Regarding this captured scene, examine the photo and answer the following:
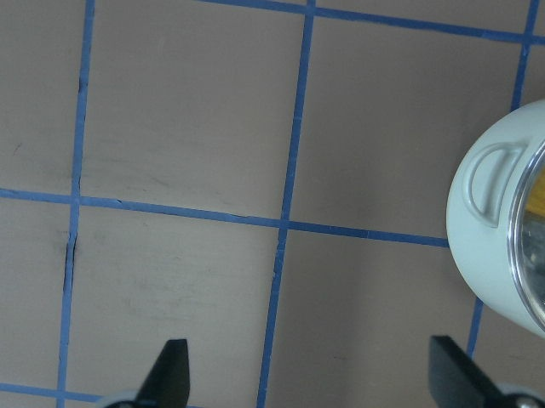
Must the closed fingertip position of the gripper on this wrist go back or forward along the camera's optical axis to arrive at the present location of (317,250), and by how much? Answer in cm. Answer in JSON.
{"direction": "forward", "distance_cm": 29.8}

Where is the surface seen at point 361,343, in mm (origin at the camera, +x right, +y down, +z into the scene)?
(102, 168, 469)

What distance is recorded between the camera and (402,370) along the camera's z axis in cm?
47.3

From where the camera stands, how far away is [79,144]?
44.6 centimetres

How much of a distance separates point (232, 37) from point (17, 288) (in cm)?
38.3

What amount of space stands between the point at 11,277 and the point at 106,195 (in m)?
0.152

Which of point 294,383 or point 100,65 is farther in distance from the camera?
point 294,383

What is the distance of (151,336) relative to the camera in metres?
0.468

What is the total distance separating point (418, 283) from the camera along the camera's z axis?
1.517ft

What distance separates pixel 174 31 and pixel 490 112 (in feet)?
1.196

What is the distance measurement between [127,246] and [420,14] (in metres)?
0.421

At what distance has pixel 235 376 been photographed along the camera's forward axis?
47.3 centimetres

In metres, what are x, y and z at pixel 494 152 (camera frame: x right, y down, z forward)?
(0.196, -0.046, 0.354)

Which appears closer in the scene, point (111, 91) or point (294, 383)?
point (111, 91)

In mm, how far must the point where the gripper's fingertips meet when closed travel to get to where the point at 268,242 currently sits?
298

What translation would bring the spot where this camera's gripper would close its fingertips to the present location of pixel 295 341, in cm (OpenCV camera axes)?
(1.2, 10.6, 30.8)

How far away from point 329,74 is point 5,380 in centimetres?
52.9

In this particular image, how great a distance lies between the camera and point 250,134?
1.461 ft

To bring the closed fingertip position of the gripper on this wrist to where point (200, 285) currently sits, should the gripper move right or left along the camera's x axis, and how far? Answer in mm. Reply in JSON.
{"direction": "left", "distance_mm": 100}

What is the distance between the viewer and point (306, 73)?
43.9 cm

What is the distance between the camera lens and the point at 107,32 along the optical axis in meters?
0.434

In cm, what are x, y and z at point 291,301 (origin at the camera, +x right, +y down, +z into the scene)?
(1.8, 11.6, 46.4)

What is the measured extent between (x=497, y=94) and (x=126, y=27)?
1.380 feet

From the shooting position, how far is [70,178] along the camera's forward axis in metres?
0.450
